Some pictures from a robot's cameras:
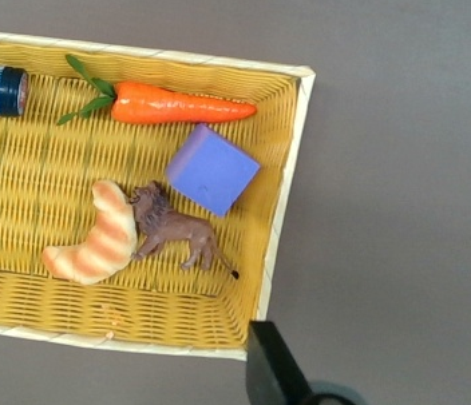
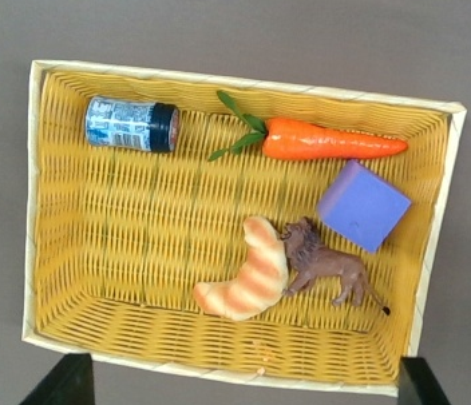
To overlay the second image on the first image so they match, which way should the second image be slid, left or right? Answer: left
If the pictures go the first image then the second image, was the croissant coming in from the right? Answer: no
